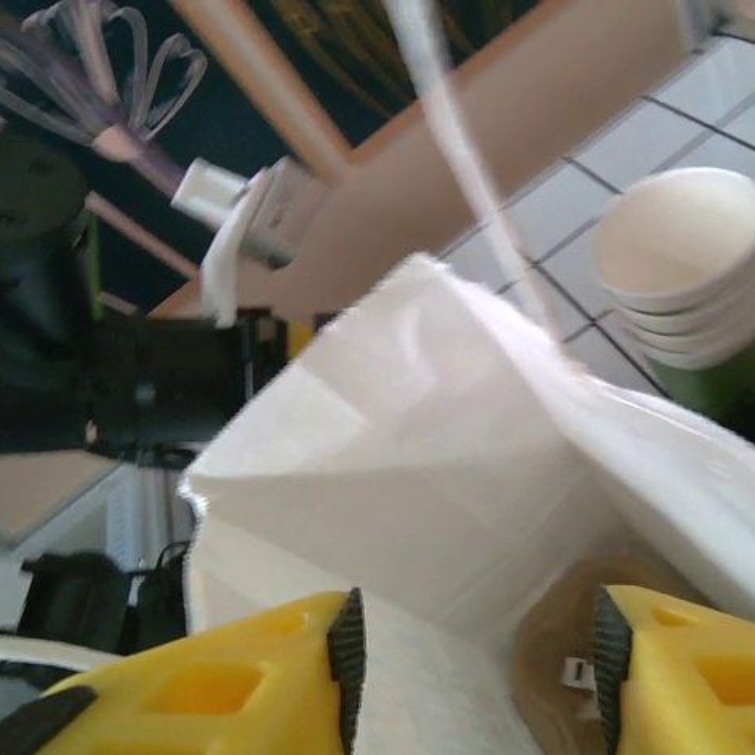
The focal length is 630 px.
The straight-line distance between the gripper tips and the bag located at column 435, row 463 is 15.7 cm.
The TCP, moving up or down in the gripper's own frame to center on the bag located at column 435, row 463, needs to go 6.5 cm down.
